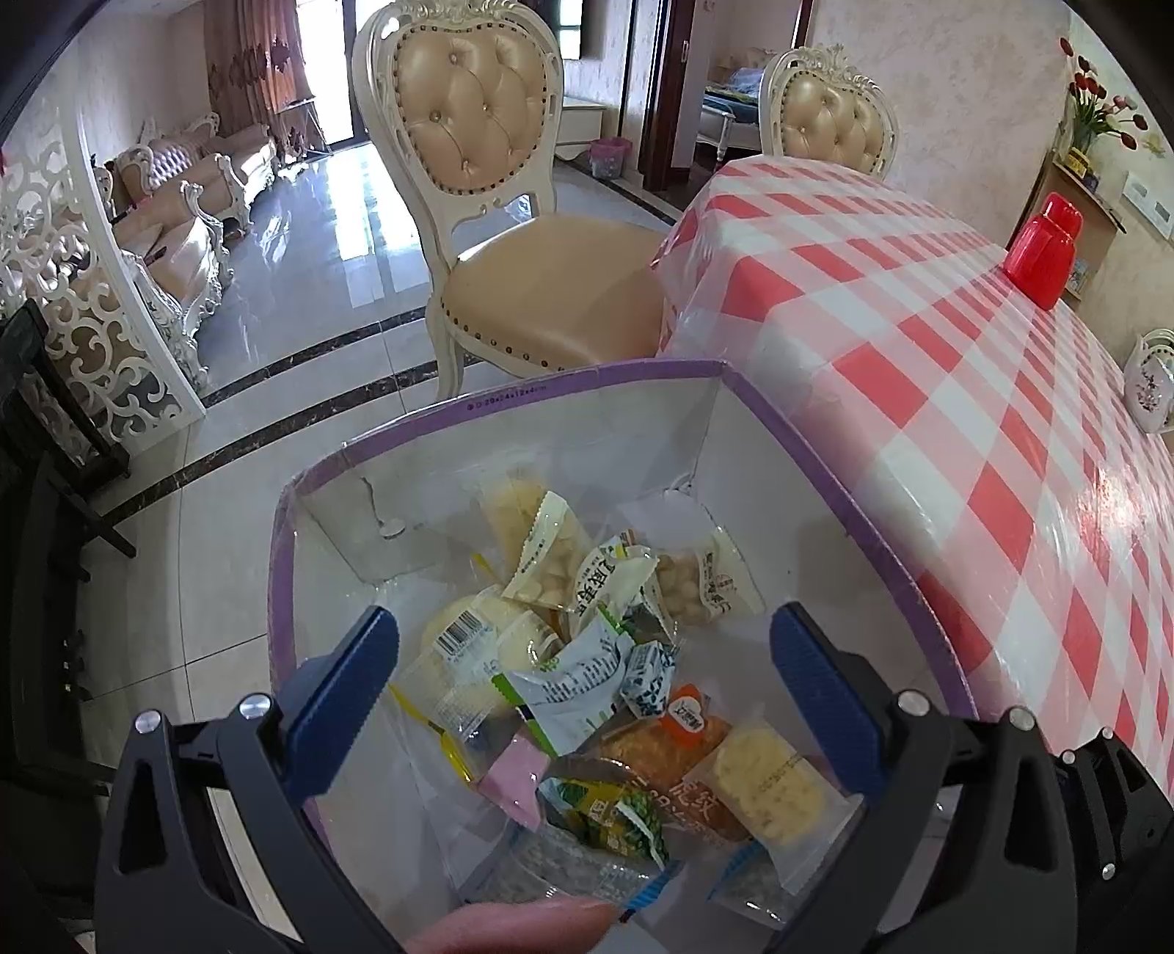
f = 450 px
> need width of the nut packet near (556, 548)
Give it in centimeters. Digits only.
3.2
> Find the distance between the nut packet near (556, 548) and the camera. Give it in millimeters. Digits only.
244
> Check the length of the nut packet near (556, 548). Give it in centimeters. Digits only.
5.4
